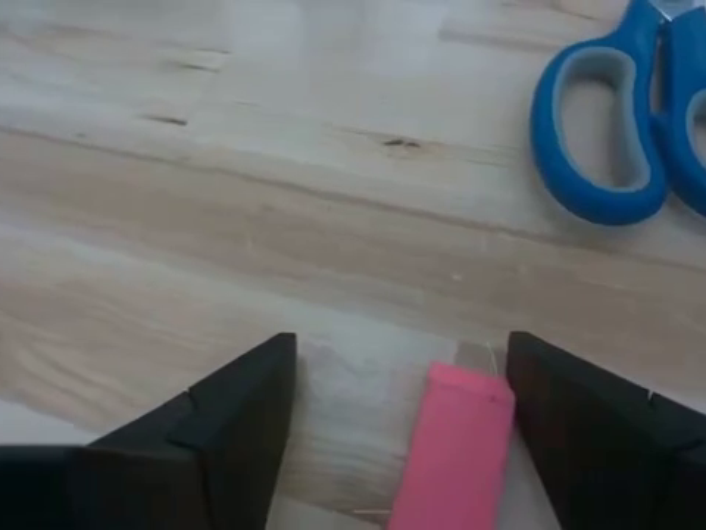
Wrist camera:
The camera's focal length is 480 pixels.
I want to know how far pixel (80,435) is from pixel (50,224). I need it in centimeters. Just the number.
6.4
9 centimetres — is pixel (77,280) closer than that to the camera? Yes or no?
No.
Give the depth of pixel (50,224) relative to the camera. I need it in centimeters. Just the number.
13.8
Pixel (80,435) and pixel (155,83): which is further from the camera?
pixel (155,83)
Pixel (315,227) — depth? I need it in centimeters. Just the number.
13.3
